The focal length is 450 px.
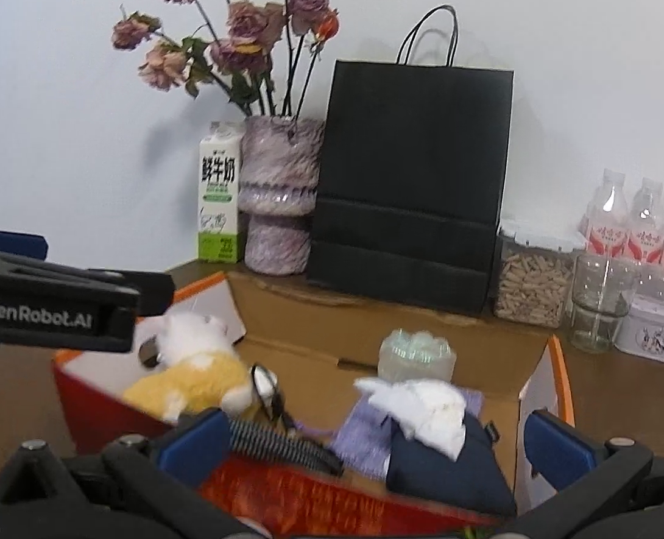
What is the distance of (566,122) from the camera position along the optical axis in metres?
0.579

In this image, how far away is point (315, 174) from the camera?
67.4cm

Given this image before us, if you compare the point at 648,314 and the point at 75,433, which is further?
the point at 648,314

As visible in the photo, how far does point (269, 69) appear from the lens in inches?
22.88

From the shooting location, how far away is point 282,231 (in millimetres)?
688

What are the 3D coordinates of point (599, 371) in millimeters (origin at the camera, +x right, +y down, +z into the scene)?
(304, 114, 443)

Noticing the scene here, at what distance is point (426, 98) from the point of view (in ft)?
1.827

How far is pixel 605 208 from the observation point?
1.808 ft

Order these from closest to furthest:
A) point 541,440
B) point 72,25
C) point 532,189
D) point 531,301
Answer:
point 541,440 → point 531,301 → point 532,189 → point 72,25

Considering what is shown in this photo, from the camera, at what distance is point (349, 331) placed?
0.429m

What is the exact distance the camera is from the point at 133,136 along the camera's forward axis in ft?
2.992

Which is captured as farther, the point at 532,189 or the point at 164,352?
the point at 532,189

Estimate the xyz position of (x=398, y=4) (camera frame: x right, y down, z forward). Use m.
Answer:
(0.095, -0.428, 0.634)

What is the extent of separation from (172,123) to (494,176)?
0.648 meters

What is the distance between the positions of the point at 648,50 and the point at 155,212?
0.968 metres

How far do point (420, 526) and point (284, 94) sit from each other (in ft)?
2.034

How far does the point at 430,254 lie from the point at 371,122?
197mm

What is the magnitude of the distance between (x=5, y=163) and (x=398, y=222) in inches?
52.75

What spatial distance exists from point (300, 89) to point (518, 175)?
366 millimetres

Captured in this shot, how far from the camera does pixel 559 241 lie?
51.9 cm

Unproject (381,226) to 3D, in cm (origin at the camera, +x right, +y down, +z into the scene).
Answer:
(6.7, -5.8, 61.6)

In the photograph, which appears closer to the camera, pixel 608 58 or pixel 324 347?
pixel 324 347

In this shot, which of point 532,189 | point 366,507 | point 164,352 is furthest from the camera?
point 532,189
